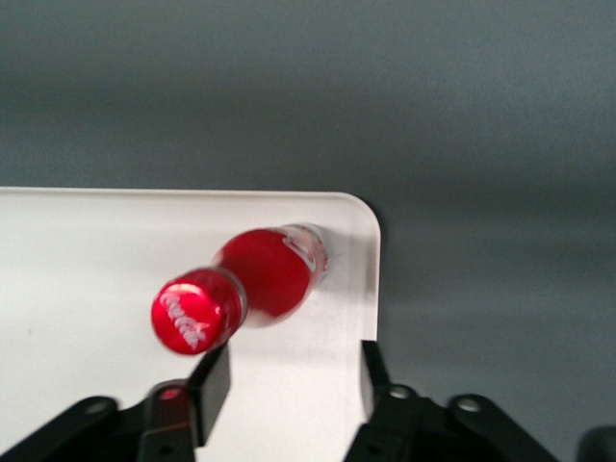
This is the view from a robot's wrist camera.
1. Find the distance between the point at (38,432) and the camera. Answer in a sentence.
In this image, the depth of the point at (38,432) is roughly 9.0 cm.
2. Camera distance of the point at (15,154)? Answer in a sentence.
The z-distance from the camera to the point at (15,154) is 30.8 cm.
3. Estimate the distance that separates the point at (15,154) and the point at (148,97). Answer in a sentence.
A straight line from the point at (15,154) to the point at (148,97) would be 12.5 cm long.
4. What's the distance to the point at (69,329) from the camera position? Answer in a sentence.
The point at (69,329) appears at a camera distance of 31.8 cm.
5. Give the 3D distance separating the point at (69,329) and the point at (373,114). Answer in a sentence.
The distance from the point at (69,329) to the point at (373,114) is 31.4 cm.
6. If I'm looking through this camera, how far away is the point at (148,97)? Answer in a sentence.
The camera sees the point at (148,97) at a depth of 29.6 cm.
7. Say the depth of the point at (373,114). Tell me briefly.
The depth of the point at (373,114) is 28.7 cm.
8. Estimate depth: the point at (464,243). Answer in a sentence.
The point at (464,243) has a depth from the camera of 29.2 cm.
